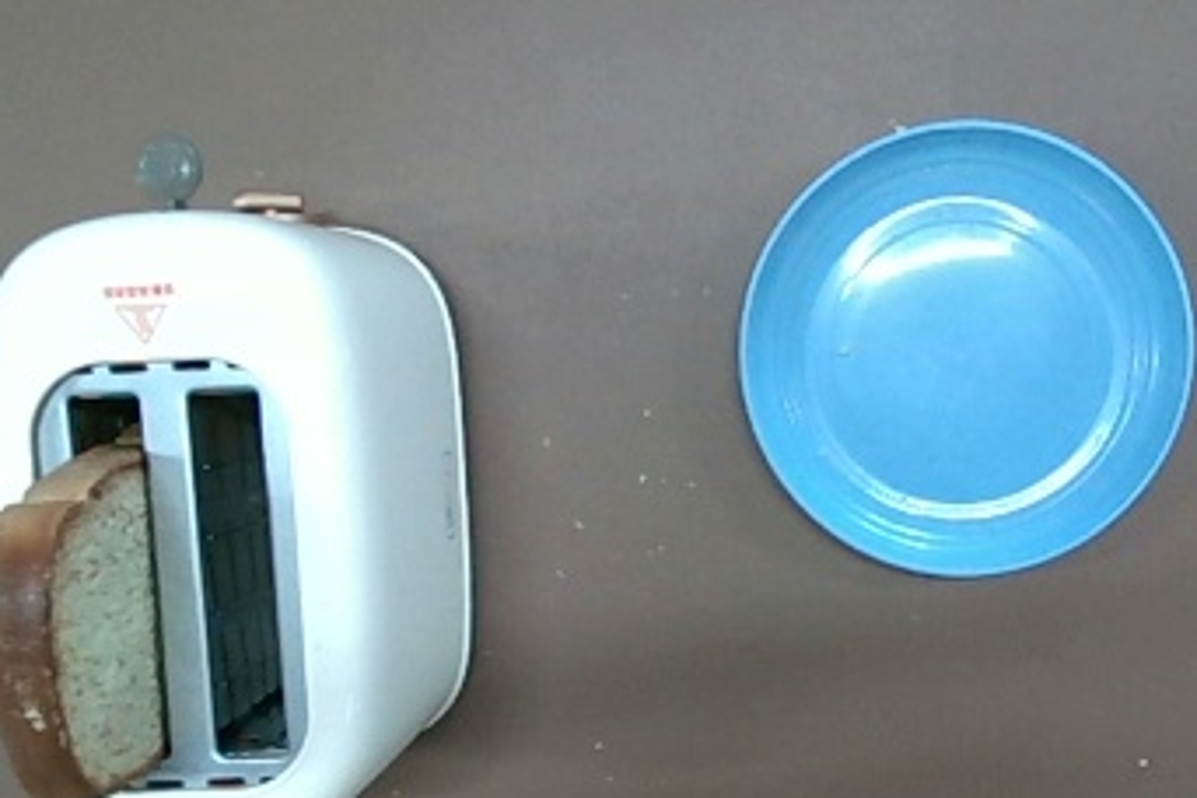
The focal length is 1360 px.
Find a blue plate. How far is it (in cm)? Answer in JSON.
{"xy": [967, 341], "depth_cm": 60.8}
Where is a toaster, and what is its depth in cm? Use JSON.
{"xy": [274, 348], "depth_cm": 45.7}
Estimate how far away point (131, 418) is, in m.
0.501
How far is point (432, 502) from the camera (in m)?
0.556
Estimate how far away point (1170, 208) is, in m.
0.609
